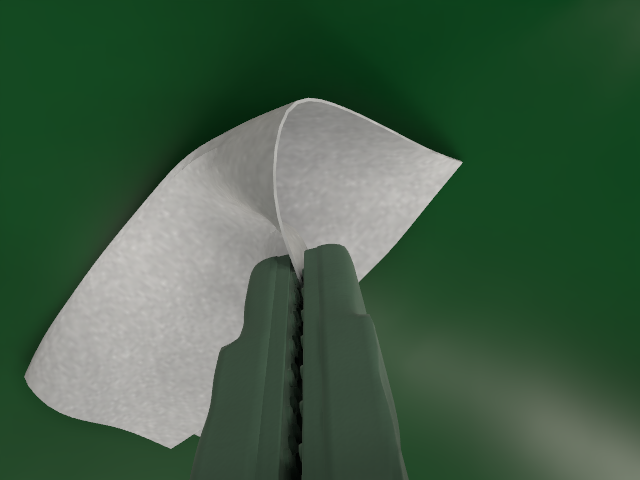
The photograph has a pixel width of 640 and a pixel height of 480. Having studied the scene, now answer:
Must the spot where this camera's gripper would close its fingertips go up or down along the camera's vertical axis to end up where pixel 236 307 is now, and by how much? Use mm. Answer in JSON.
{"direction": "down", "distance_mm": 19}

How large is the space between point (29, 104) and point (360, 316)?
11.6cm

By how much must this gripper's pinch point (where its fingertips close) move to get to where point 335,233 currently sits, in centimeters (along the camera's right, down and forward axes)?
(0.8, -0.6, 1.7)

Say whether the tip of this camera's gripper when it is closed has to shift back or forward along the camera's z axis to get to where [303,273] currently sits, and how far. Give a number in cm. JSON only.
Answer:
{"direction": "back", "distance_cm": 2.9}

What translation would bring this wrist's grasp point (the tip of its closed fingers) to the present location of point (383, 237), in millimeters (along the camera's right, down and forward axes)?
(24, -5, 18)

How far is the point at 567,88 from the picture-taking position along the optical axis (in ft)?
0.48

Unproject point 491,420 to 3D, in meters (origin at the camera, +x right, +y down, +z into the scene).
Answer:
(0.069, 0.072, 0.204)

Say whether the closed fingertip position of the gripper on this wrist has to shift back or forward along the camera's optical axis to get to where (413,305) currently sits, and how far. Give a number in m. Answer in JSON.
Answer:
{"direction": "forward", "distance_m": 0.032}

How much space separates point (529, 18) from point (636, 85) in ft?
0.13

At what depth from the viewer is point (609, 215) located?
0.539 feet

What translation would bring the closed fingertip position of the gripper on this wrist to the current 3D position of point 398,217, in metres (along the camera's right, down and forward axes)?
(0.028, -0.011, 0.015)

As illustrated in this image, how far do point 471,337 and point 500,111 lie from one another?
82mm

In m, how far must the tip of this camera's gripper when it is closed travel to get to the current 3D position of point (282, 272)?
0.03

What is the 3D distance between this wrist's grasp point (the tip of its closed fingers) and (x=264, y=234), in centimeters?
1.5

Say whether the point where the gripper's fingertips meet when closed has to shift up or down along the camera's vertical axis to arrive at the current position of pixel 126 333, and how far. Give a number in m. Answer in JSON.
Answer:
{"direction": "down", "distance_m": 0.029}

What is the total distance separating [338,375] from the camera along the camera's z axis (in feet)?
0.27

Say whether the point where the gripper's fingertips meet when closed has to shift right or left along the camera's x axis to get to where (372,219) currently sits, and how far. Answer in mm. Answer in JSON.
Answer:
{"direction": "right", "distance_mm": 20}

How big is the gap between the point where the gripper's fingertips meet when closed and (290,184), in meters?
0.02

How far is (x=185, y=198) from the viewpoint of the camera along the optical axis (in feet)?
0.48

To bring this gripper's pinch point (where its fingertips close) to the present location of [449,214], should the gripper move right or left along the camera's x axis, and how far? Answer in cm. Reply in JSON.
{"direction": "right", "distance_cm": 4.4}
